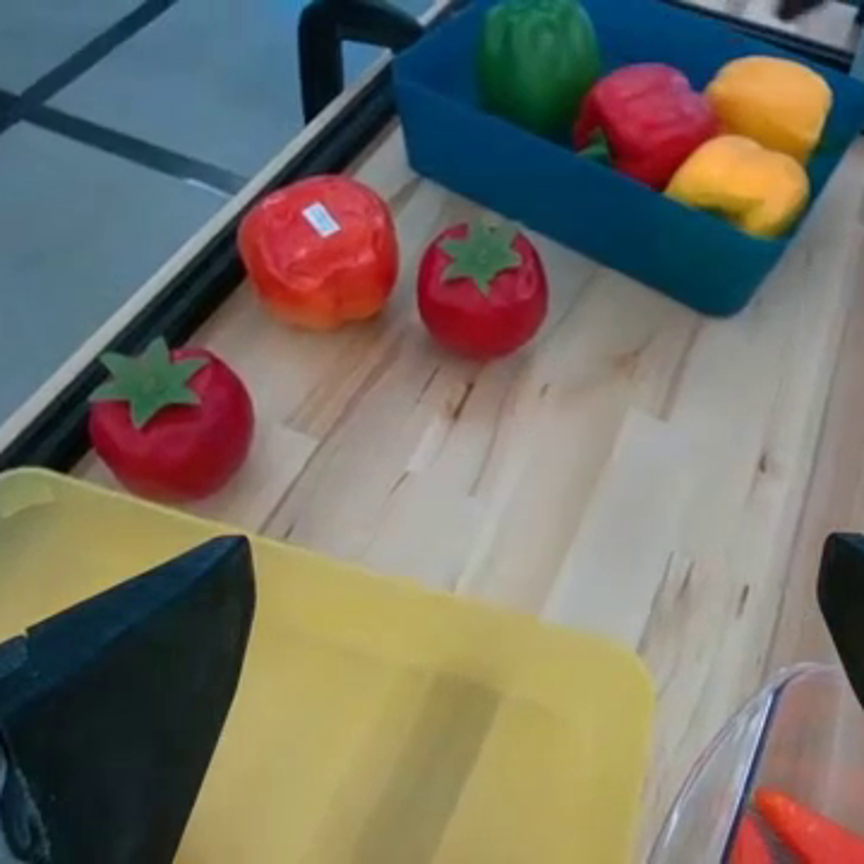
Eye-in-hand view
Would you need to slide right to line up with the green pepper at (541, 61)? yes
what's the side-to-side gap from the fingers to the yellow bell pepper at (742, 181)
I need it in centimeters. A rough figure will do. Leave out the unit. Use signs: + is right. +14
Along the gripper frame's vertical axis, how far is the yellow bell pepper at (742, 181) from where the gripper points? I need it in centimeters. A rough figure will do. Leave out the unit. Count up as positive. +4
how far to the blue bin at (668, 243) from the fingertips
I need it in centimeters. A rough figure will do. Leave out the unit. 36
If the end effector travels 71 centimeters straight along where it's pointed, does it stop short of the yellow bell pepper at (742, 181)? no
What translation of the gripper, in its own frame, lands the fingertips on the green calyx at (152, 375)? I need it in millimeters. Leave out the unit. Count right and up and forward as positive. -140, -29, +213
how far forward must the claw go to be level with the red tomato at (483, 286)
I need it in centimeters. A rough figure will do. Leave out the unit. 27
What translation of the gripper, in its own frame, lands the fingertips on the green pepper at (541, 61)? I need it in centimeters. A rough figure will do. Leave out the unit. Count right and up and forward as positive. +3, +11, +43
